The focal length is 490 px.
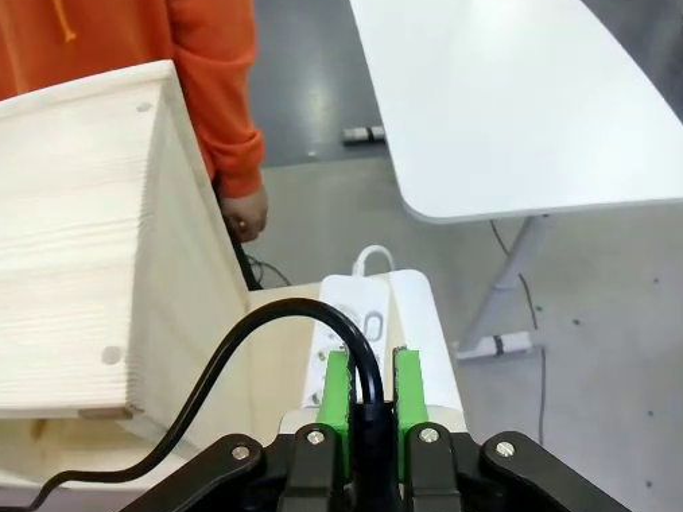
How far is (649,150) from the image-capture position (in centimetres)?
72.6

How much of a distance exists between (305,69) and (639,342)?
186.5 cm

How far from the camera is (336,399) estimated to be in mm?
121

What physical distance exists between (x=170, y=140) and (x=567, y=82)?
2.640ft

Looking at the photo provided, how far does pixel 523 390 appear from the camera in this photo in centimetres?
138.6

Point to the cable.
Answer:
(231,338)

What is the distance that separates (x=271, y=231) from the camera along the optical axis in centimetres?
170.2

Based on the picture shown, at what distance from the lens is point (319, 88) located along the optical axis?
213.6 cm

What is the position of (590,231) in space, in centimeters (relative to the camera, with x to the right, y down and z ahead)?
(95.5, -9.4, 170.7)

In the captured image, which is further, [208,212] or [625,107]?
[625,107]

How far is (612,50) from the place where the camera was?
0.893m

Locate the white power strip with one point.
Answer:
[359,317]

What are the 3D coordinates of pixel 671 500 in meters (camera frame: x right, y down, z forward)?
(1.029, 0.780, 1.147)

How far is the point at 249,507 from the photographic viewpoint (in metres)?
0.098

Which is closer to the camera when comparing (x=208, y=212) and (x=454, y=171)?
(x=208, y=212)

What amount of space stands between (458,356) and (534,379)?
0.255 metres

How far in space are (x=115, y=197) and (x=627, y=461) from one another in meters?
1.567

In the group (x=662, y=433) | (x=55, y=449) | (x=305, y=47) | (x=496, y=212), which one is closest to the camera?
(x=55, y=449)

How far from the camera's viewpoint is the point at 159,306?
218 mm

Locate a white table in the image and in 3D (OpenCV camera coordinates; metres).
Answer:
[509, 64], at (0.315, -0.363, 0.836)
